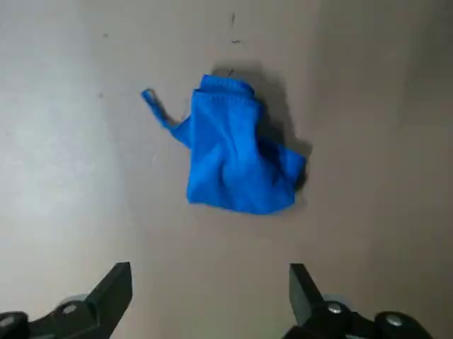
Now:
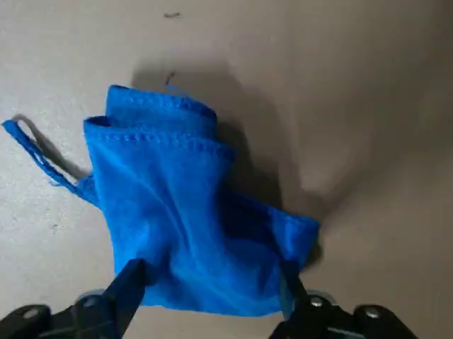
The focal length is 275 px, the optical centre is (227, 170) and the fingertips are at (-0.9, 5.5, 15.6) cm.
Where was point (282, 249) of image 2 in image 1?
[285, 172]
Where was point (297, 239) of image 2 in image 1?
[293, 165]
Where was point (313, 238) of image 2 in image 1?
[302, 166]
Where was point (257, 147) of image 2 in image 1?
[273, 115]
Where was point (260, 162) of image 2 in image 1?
[274, 123]
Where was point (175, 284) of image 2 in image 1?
[223, 188]
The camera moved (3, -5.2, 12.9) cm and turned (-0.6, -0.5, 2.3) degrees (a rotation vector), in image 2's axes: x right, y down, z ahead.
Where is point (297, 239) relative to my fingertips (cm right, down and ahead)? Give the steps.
Match in image 1: (293, 165)
Lens distortion: small
Without the rotation = (293, 165) rotated by (0.6, 0.5, -2.3) degrees = (295, 159)
Shift in y = 159 - 239 = -80 px
Pixels from centre = 159 - 170 = -11 px
Depth = (focal length * move down - pixels from centre * move ahead) / shift = (275 * (-5.2) - (-11) * 12.9) / (-80) = (-1430 - (-141.9)) / (-80) = -1288.1 / (-80) = 16.1 cm
Right of the camera = (x - centre x) * depth / focal length = (297 - 227) * 16.1 / 275 = 4.1 cm
Down from the camera = (y - centre y) * depth / focal length = (239 - 170) * 16.1 / 275 = 4.0 cm
From the fingertips = (right, down, depth) - fingertips = (4.1, 4.0, 16.1) - (-0.9, 5.5, 15.6) = (5.0, -1.5, 0.5) cm
Is that point where the fingertips would close? maybe
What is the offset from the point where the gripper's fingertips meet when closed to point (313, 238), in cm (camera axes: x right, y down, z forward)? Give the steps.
Match in image 1: (302, 166)
Lens distortion: small
Without the rotation = (302, 166) rotated by (0.6, 0.5, -2.3) degrees = (304, 160)
Shift in y = 160 - 238 = -78 px
Pixels from centre = 160 - 170 = -10 px
Depth = (focal length * move down - pixels from centre * move ahead) / shift = (275 * (-5.2) - (-10) * 12.9) / (-78) = (-1430 - (-129)) / (-78) = -1301 / (-78) = 16.7 cm
Right of the camera = (x - centre x) * depth / focal length = (313 - 227) * 16.7 / 275 = 5.2 cm
Down from the camera = (y - centre y) * depth / focal length = (238 - 170) * 16.7 / 275 = 4.1 cm
From the fingertips = (right, down, depth) - fingertips = (5.2, 4.1, 16.7) - (-0.9, 5.5, 15.6) = (6.1, -1.4, 1.1) cm
Is that point where the fingertips would close? no
